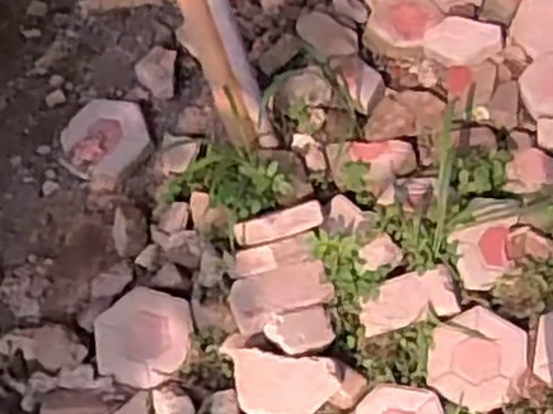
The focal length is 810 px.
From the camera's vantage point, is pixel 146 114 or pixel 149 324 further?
pixel 146 114

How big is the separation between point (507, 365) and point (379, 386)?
0.26 metres

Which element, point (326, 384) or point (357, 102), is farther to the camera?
point (357, 102)

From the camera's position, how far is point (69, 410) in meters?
1.68

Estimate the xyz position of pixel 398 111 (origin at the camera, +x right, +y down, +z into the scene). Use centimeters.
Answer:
(29.8, -23.5, 195.9)

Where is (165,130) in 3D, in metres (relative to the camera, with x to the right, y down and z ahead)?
(-0.262, -0.186, 2.037)

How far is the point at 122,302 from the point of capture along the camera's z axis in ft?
5.72

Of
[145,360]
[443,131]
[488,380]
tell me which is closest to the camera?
[488,380]

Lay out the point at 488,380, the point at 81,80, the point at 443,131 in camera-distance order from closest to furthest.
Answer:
the point at 488,380 < the point at 443,131 < the point at 81,80

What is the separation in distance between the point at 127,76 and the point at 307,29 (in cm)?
47.3

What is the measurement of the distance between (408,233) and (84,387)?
0.74 metres

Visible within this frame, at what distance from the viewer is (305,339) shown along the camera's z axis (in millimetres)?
1664

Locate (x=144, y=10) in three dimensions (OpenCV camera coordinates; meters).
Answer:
(-0.348, -0.529, 2.273)

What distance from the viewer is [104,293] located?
1835mm

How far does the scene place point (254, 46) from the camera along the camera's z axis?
2.22 metres

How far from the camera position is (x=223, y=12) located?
1.68m

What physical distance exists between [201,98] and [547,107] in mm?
858

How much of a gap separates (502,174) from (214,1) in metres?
0.71

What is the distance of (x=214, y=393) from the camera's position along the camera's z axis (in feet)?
5.32

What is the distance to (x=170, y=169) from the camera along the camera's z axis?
6.494 ft

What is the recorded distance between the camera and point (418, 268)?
168.7 centimetres

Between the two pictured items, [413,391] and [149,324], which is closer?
[413,391]

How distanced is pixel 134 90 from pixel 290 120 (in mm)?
412
